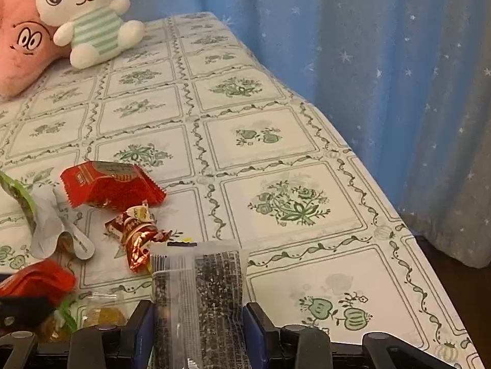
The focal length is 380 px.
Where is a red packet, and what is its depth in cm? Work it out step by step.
Location: (118, 187)
Edges: (62, 182), (164, 191)
Apparent size = √((164 - 62)² + (191 - 182)²) = 102 px
Physical size ≈ 7.4 cm
Distance = focal length × physical size / apparent size = 380 × 7.4 / 102 = 27.6 cm
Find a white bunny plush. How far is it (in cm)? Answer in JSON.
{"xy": [76, 0], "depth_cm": 43.6}
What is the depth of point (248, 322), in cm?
12.0
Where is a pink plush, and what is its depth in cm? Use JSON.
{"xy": [25, 48], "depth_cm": 47.6}
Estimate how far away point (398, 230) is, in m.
0.22
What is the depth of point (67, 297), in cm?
21.3
